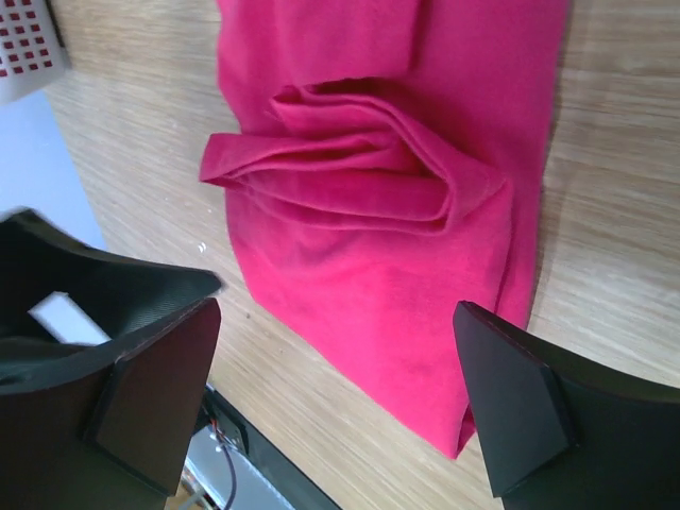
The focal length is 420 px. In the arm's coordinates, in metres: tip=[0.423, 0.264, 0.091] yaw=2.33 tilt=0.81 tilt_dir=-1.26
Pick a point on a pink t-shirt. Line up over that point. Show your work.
Pink t-shirt: at (380, 172)
Spot straight below the gripper: (410, 255)
Offset right in the image ≈ -0.017 m
Offset up in the image ≈ 0.033 m
Image right, in the arm's axes = (cos(yaw), sin(yaw)) = (cos(2.33), sin(2.33)) = (-0.688, 0.725)
Image up, in the arm's axes = (-sin(yaw), cos(yaw)) = (-0.725, -0.688)
Move = offset right × image right + offset up × image up = -0.017 × (-0.688, 0.725) + 0.033 × (-0.725, -0.688) = (-0.012, -0.035) m
Target = tip + move = (0.423, 0.264) + (-0.012, -0.035) = (0.411, 0.229) m
Length of the move = √((-0.012)² + (-0.035)²) = 0.037 m
Lined up before the move (within 0.02 m)? 0.037 ≥ 0.02, so no
